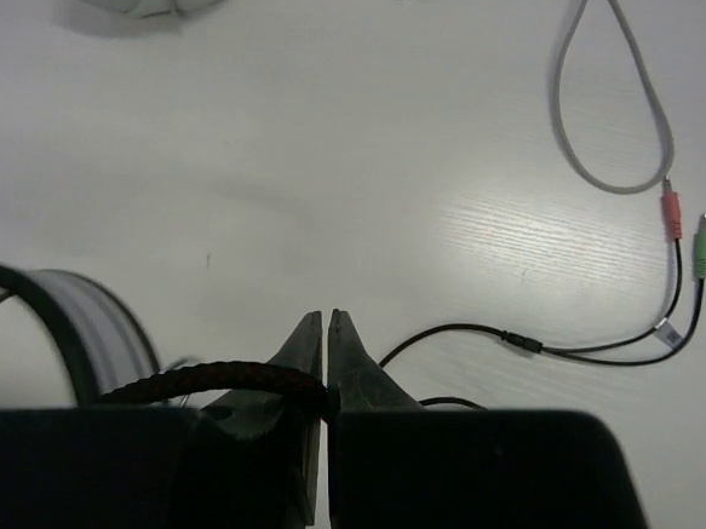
**For this photo, is pixel 49,461 or pixel 411,40 closer to the camera?**
pixel 49,461

**From this vantage point, how far off is pixel 474,203 in millimetres? No need to be exact. Digits only.**
369

**Give me the depth of pixel 365,18. Give it in millimetres. No need to be exact. Digits only.**
413

**Range to pixel 584,180 in millimetres? No need to be exact. Digits only.**
359

**how far away is pixel 529,206 from pixel 584,180
Give it in millimetres. No need to be exact. Digits only.**
44

**At what distance from the camera does pixel 482,116 appear in millimetres? No need to be exact. Digits only.**
381

